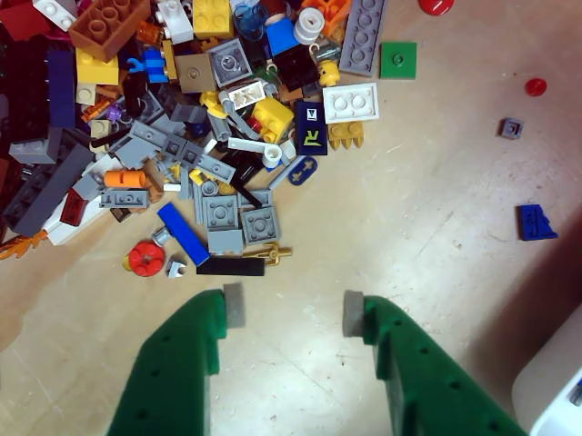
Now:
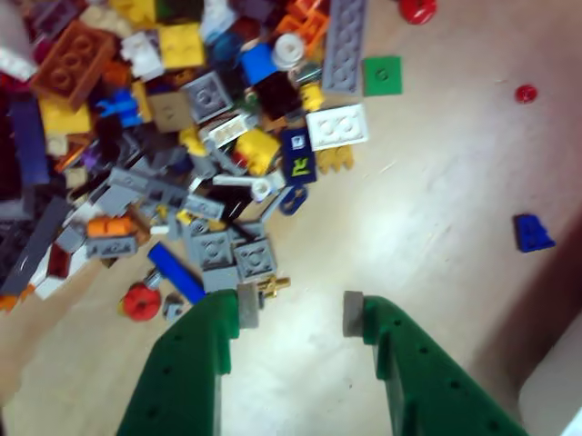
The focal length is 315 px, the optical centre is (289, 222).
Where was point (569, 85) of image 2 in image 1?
[576, 84]
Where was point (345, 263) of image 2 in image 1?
[347, 239]
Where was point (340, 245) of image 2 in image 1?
[344, 220]
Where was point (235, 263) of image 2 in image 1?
[240, 228]
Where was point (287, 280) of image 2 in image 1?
[290, 250]
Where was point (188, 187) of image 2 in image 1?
[204, 147]
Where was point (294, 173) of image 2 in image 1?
[305, 143]
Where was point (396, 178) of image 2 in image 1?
[403, 159]
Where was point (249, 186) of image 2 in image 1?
[262, 152]
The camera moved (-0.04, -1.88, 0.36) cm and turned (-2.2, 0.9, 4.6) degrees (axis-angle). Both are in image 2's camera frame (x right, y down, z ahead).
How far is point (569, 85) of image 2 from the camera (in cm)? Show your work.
Match in image 1: (576, 84)
Lens distortion: too large to triangulate
Depth ≈ 14.0 cm
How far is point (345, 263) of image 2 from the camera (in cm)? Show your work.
Match in image 1: (347, 239)
Lens distortion: small
With the camera's turn undone = (347, 239) rotated by (2.2, -0.9, -4.6) degrees = (343, 222)
Disparity in y = 222 − 263 = -41 px
Pixels from centre = 222 − 222 = 0 px
Depth = (focal length × move down − pixels from centre × move ahead) ÷ disparity = (315 × (-1.88) − 0 × 0.36) ÷ (-41) = (-592.2 − 0) ÷ (-41) = -592.2 ÷ (-41) = 14.4 cm
